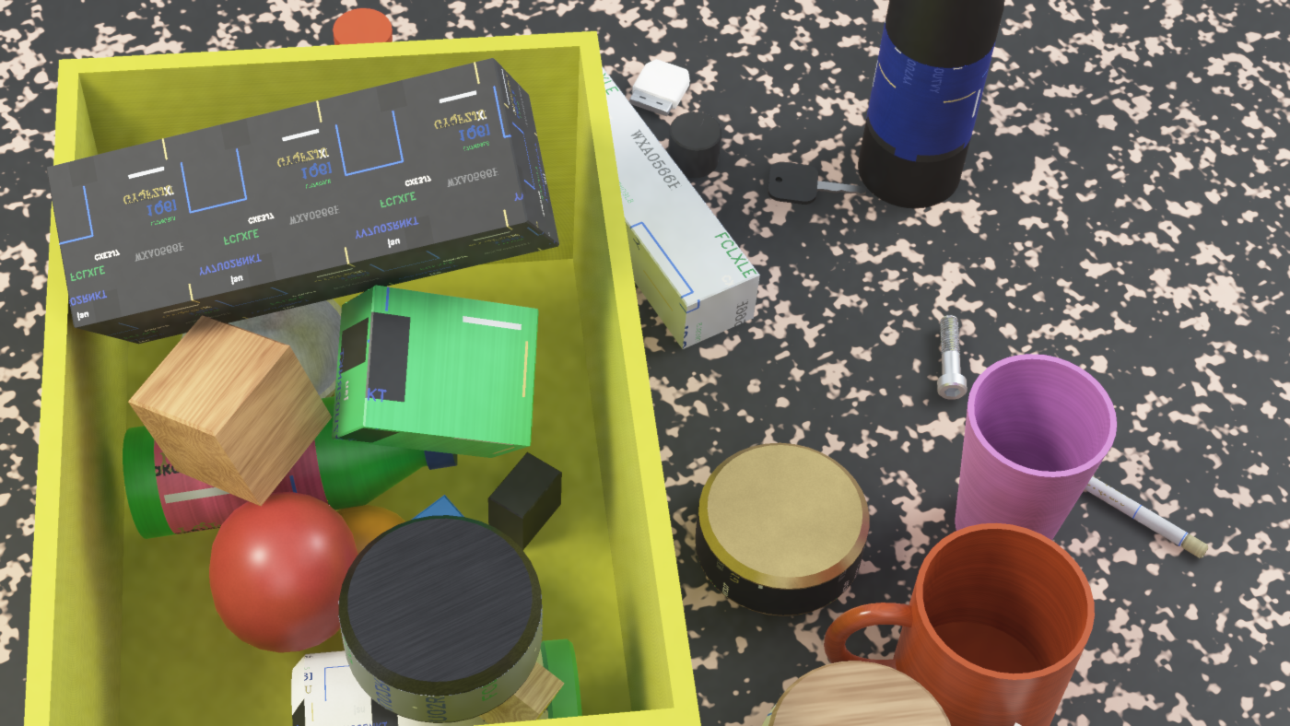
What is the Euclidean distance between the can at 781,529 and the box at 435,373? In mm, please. ~199 millimetres.
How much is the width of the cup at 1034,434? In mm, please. ~71 millimetres.
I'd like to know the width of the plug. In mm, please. ~29 millimetres.
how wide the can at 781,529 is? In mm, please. ~84 millimetres.
